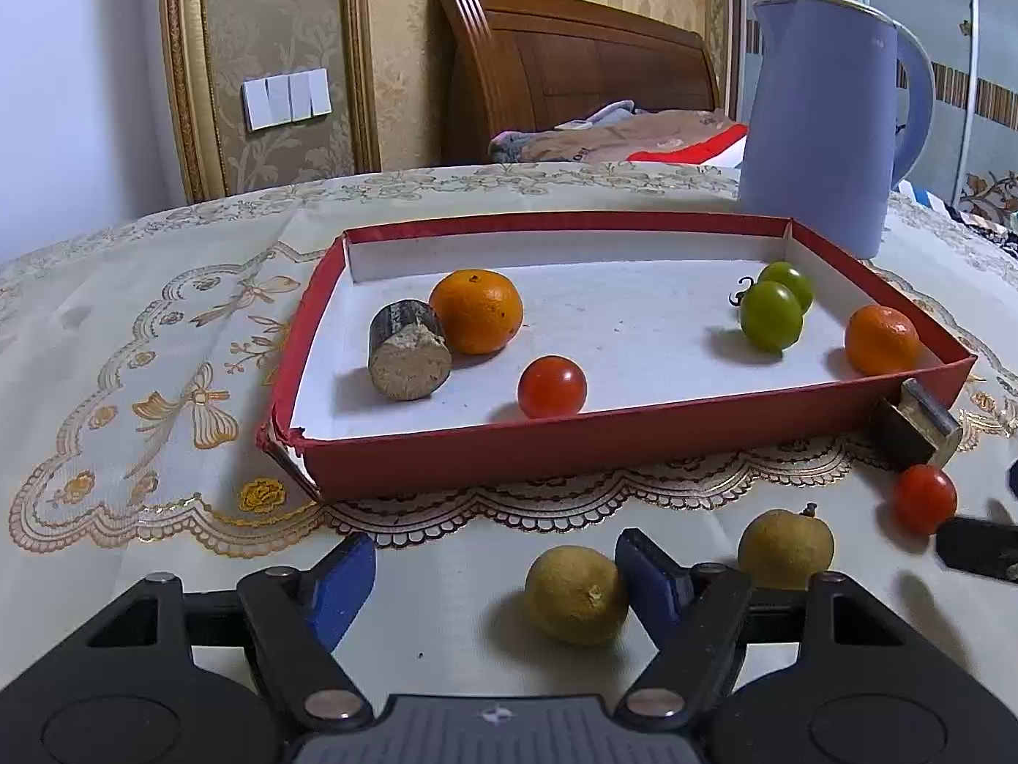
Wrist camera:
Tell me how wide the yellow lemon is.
2.7 centimetres
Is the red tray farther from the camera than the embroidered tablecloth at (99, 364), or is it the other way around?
the embroidered tablecloth
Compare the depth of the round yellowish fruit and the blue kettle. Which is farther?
the blue kettle
